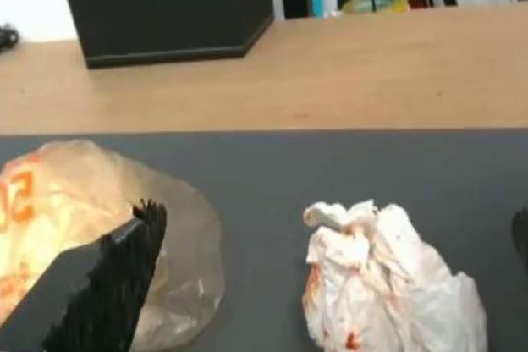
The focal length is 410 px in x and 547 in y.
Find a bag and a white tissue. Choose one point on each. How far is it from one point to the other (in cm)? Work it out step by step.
Bag: pixel (68, 192), depth ≈ 15.6 cm
White tissue: pixel (387, 306), depth ≈ 13.9 cm
Offset across the image ≈ 12.1 cm
Depth offset = 15.6 - 13.9 = 1.7 cm
Straight-line distance = √(offset across the image² + depth offset²) = √(12.1² + 1.7²) = 12.2 cm
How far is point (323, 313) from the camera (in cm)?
15.0
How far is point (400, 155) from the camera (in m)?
0.26
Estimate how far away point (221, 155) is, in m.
0.28
